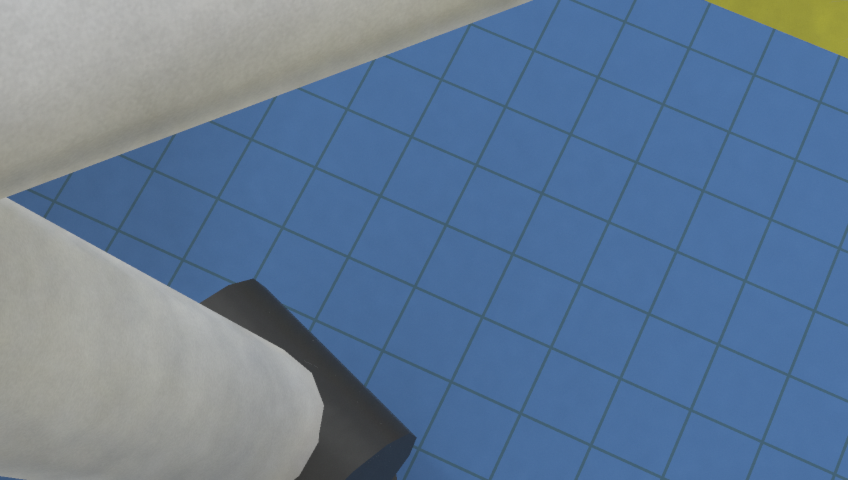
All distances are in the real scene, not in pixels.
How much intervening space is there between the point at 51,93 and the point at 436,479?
0.52m

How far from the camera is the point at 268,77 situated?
244 millimetres

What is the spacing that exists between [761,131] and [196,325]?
17.23 inches

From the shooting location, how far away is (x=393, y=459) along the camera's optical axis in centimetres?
56.1

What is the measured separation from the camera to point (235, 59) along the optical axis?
23.4 cm

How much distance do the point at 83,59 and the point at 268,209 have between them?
0.54 m

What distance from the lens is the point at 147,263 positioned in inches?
29.31

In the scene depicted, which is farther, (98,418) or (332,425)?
(332,425)

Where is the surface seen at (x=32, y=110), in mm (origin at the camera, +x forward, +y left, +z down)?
(212, 53, -17)

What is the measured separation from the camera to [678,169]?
30.20 inches

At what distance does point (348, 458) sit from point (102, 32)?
0.33m

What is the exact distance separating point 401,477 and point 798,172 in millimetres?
244

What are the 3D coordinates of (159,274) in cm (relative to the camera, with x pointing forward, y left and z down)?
(74.3, 12.4, 1.6)

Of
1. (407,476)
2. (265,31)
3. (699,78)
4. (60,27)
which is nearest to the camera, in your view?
(60,27)

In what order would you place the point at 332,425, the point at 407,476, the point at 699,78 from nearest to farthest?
the point at 332,425
the point at 407,476
the point at 699,78

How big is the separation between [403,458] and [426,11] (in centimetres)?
33.6

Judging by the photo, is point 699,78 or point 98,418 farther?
point 699,78

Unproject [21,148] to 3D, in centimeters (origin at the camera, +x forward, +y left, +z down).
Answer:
(21.6, 5.5, -1.2)

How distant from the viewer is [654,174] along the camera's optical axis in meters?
0.77

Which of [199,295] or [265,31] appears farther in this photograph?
[199,295]

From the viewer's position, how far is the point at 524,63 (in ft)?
2.58

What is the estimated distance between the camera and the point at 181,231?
0.75m

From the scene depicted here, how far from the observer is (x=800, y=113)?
2.557ft
